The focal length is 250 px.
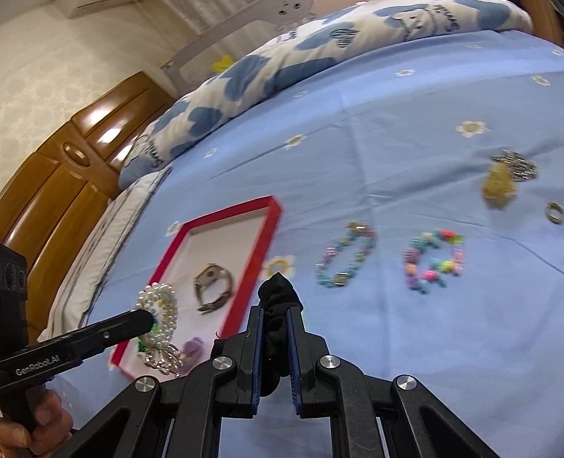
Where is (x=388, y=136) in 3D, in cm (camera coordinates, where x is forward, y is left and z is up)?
(33.7, -15.9, 13.9)

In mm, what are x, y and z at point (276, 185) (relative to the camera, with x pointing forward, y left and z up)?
(407, 8, 71)

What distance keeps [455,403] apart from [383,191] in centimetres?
23.0

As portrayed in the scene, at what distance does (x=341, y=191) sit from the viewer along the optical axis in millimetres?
313

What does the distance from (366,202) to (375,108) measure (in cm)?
24.8

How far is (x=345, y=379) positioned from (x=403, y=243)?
0.183m

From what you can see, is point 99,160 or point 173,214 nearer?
point 173,214

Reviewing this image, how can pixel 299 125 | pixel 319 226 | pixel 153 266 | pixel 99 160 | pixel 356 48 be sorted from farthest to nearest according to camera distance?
pixel 99 160 > pixel 356 48 > pixel 299 125 > pixel 153 266 > pixel 319 226

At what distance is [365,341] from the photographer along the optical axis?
0.176 m

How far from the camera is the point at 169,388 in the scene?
6.4 cm

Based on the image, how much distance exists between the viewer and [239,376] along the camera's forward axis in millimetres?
71

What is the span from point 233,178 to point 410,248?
39.5cm

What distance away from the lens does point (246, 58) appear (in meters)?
0.801

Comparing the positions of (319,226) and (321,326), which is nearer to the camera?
(321,326)

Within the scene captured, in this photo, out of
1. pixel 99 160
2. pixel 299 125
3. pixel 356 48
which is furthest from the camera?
pixel 99 160

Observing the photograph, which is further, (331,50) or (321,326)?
(331,50)

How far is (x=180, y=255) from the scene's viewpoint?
1.399 feet

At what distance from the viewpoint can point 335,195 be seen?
314mm

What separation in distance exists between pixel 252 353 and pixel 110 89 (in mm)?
1814

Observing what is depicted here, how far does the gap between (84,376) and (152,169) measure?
2.719 feet

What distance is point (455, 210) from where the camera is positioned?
209mm

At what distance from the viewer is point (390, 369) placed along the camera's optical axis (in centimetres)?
14.9

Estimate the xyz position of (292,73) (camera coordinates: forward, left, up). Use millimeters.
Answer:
(730, -39, 521)
